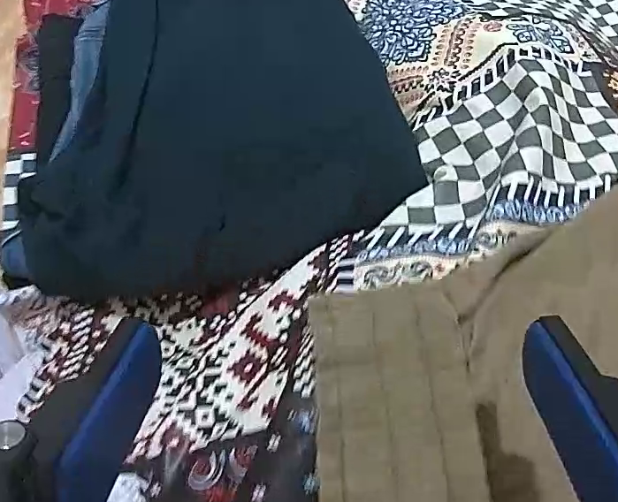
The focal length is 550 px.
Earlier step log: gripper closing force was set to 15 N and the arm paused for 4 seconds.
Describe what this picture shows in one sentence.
Two blue-padded gripper fingers reach over a boldly patterned, multicolored cloth with a dark garment and a tan-brown piece of fabric lying on it.
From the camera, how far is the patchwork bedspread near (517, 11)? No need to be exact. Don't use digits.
three hundred fifty-four millimetres
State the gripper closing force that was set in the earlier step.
The gripper closing force was set to 15 N.
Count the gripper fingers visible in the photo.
Two gripper fingers
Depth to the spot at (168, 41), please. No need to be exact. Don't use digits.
three hundred sixty-three millimetres
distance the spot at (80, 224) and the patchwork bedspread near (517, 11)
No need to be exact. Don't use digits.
three hundred thirty-five millimetres
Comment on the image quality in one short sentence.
The image is somewhat soft and grainy, but the main shapes and patterns are easy to see.
